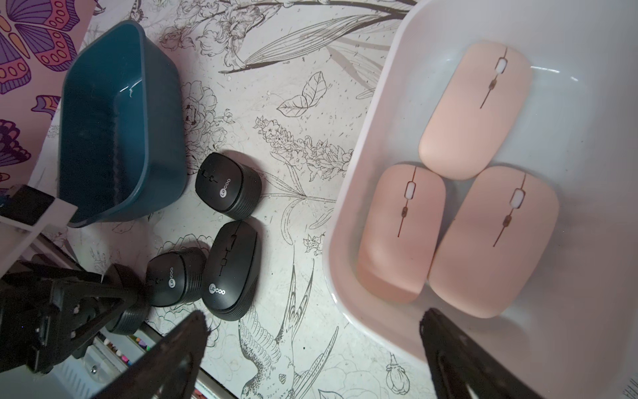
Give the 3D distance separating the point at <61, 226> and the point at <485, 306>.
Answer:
approx 40.0 centimeters
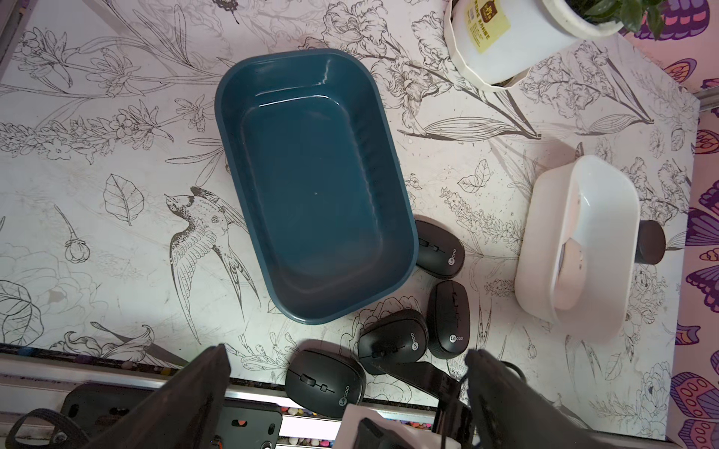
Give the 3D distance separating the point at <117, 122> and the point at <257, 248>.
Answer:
approx 19.4 centimeters
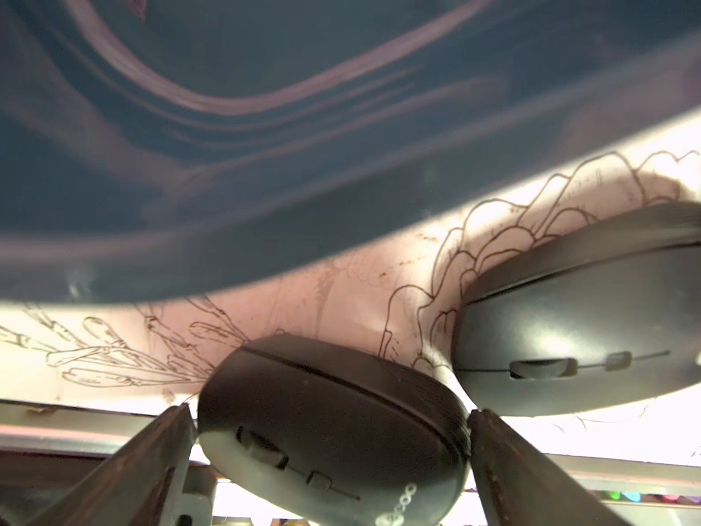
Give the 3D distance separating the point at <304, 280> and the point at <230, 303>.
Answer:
approx 2.5 centimeters
